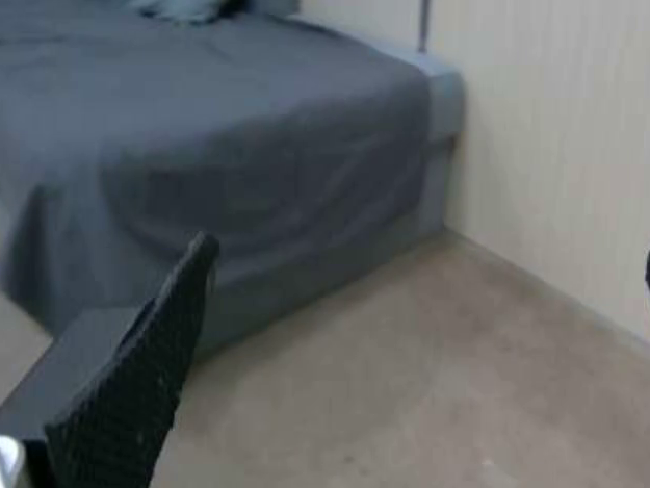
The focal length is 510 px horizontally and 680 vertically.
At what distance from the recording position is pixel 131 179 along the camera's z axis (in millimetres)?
624

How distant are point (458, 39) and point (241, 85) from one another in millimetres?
496

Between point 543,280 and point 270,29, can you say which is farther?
point 270,29

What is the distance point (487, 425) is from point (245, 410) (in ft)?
1.149

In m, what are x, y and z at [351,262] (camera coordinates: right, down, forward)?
(0.052, 0.027, 0.959)

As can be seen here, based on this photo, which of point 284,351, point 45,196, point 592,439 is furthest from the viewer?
point 284,351

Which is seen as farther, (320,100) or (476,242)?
(476,242)

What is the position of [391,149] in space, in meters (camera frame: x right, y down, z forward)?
(0.122, -0.126, 0.918)

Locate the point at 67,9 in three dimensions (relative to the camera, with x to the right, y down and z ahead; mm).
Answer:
(-553, -380, 1214)

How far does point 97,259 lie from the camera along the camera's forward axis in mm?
612

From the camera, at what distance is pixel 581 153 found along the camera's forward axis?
0.898m

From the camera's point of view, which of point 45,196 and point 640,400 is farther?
point 640,400

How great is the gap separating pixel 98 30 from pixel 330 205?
0.550 meters

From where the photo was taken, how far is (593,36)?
84.9cm

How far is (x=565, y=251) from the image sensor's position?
0.960 metres

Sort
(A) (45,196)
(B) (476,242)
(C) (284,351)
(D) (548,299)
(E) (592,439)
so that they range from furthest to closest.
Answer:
(B) (476,242)
(D) (548,299)
(C) (284,351)
(E) (592,439)
(A) (45,196)

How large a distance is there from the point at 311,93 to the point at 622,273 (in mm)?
609

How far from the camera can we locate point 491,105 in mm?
1029

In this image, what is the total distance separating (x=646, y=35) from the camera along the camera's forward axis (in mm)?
783

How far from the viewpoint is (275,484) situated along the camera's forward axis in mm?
655

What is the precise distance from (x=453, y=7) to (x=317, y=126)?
1.488 ft

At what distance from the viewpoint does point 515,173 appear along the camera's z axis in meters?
1.015

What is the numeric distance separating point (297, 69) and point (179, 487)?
540mm
